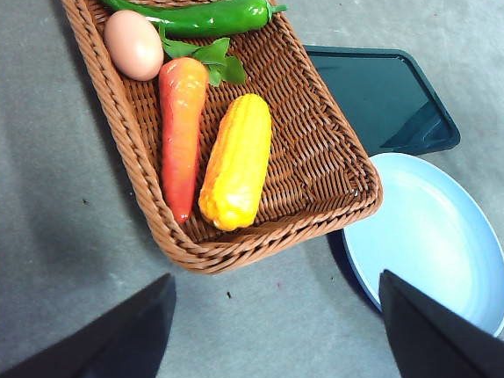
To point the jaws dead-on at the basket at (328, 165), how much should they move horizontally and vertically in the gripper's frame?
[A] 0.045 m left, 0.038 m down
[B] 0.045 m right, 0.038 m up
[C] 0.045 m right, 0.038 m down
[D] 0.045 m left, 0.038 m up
C

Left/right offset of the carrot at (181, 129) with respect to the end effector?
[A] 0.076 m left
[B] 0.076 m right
A

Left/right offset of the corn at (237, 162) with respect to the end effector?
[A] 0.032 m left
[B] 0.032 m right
A

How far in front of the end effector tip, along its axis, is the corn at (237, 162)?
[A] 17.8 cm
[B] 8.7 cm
A

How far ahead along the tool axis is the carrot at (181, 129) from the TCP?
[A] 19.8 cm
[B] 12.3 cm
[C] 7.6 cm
A

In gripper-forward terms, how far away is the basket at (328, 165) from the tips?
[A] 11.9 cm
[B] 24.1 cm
B

